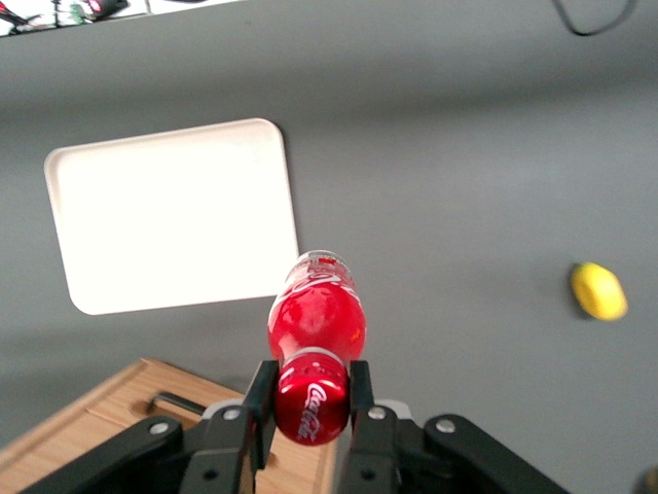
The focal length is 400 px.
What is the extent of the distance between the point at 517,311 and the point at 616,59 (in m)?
0.384

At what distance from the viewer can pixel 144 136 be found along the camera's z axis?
0.599 m

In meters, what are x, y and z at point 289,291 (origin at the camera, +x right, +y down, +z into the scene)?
(-0.022, 0.022, 0.195)

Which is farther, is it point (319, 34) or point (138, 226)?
point (138, 226)

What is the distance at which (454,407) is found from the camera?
24.43 inches

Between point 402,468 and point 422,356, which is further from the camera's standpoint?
point 422,356

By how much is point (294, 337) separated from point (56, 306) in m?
0.641

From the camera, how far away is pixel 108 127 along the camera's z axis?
1.970ft

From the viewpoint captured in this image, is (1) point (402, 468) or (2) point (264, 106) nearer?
(1) point (402, 468)

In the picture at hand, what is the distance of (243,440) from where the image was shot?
0.340 feet

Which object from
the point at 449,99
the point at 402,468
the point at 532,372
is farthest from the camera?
the point at 532,372

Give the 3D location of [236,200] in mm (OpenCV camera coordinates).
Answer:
(-147, -72, 602)

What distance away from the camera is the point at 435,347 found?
61.2cm

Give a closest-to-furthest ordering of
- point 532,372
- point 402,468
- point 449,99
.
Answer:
point 402,468
point 449,99
point 532,372

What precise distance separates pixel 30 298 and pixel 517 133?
80.3 centimetres

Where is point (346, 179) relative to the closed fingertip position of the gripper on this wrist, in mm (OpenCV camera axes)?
(30, -155, 436)

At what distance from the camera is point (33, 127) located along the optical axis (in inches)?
23.86

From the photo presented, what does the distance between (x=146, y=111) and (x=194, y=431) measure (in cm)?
60.6

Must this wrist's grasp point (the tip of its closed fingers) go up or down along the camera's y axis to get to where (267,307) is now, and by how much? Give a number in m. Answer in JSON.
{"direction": "down", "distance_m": 0.040}

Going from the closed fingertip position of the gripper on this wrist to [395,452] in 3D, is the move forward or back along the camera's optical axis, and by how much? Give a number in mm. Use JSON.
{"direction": "back", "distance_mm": 62}

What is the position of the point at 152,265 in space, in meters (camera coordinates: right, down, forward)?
(-0.284, 0.027, 0.620)

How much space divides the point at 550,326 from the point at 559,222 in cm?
15.8

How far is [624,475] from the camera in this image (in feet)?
2.030

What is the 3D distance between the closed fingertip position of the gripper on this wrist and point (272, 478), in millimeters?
337

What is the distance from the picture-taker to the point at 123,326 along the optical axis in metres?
0.635

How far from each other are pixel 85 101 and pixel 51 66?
0.071 meters

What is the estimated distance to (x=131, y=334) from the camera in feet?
2.087
